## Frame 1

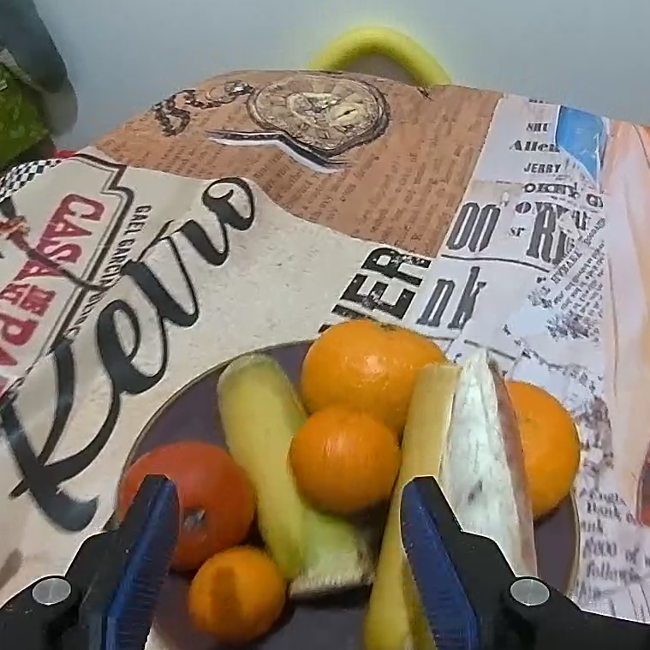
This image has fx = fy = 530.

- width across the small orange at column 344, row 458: 4 cm
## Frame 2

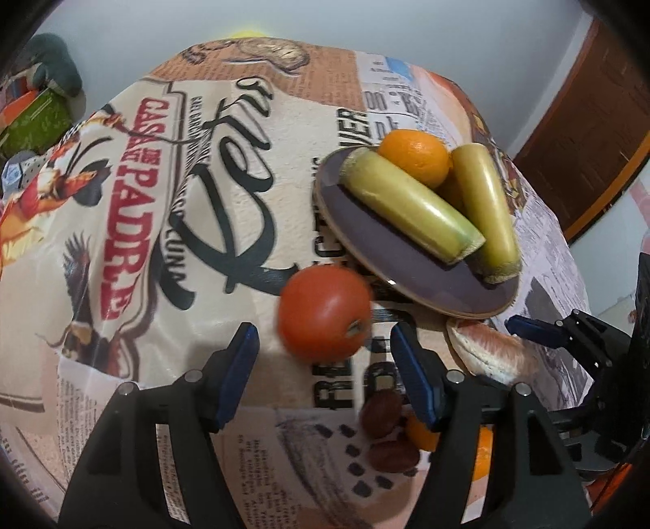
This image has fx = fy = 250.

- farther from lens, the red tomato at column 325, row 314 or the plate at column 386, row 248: the plate
